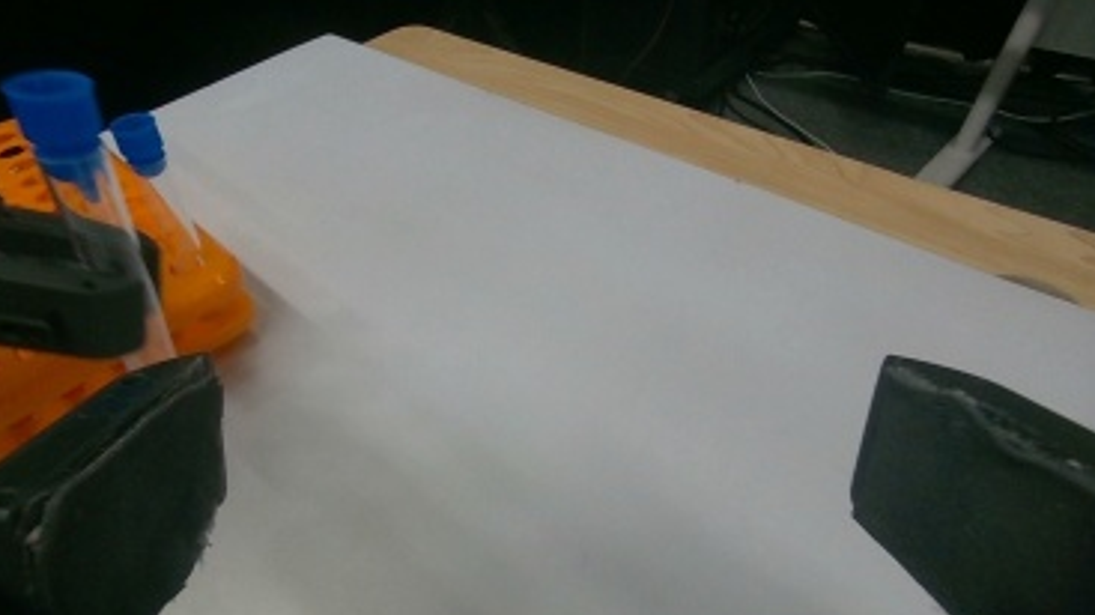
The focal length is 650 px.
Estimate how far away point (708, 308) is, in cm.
30.9
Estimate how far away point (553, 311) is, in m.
0.317
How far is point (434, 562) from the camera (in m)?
0.232
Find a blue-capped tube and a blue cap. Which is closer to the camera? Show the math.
Blue-capped tube: at (52, 100), depth: about 13.3 cm
Blue cap: at (135, 129), depth: about 23.8 cm
Depths: 13.3 < 23.8
Answer: blue-capped tube
